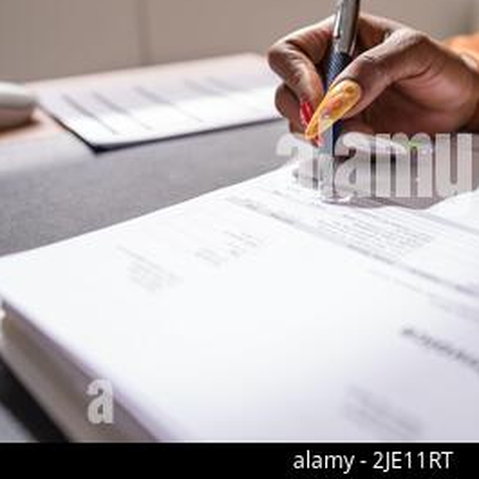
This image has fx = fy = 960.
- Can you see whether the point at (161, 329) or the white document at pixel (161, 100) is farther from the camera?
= white document at pixel (161, 100)
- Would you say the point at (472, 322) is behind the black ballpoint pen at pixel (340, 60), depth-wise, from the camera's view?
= nope
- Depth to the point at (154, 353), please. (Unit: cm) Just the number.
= 43.8
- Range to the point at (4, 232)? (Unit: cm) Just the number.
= 56.9
